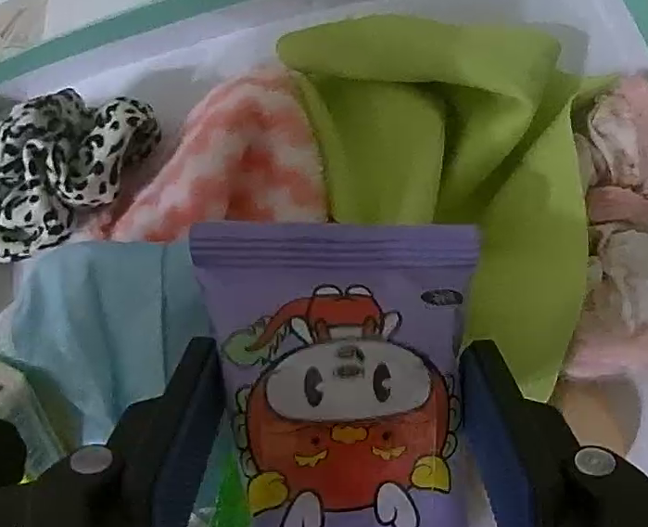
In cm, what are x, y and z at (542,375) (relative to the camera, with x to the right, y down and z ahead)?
(5.4, 2.9, 13.4)

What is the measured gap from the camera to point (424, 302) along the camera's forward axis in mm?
120

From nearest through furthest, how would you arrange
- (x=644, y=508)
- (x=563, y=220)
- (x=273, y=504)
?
(x=644, y=508) < (x=273, y=504) < (x=563, y=220)

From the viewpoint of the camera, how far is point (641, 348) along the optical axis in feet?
0.485

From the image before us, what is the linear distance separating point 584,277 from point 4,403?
15.8 cm

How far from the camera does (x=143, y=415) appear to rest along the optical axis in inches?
3.74

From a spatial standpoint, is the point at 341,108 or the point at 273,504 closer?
the point at 273,504

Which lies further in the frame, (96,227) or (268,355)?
(96,227)

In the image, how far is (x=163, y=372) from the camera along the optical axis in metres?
0.149

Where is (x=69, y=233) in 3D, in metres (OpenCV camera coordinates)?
(-0.089, -0.009, 0.185)

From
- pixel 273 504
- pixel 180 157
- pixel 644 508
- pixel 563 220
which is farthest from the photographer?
pixel 180 157

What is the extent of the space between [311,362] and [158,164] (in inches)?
4.60

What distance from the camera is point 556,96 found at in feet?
0.536

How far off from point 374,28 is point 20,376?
15.1cm

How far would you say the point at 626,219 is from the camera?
0.522 feet

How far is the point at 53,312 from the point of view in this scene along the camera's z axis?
0.152m

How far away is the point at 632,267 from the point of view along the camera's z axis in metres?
0.153

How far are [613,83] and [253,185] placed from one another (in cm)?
12.8

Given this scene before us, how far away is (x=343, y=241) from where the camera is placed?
123 mm

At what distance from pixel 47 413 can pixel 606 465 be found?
0.476 feet

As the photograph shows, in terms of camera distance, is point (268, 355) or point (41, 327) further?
point (41, 327)

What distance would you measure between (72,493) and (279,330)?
5.6 cm

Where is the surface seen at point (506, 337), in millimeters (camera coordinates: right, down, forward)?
(46, 19, 139)
